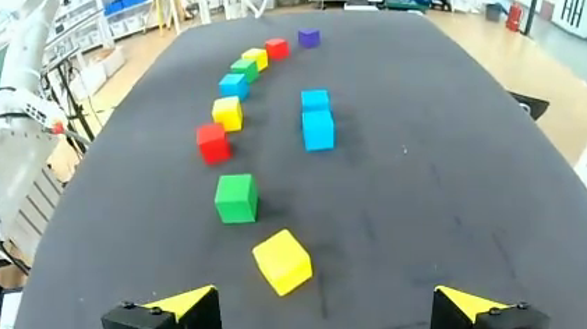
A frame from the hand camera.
[request] Would a 2 in slot accommodate the end yellow cube at (x=283, y=261) widthwise?
Options: Yes | No
[reply] Yes
[request] Could you estimate how far the end yellow cube at (x=283, y=261) is from the camera?
Options: 7 in | 4 in | 2 in
[reply] 7 in
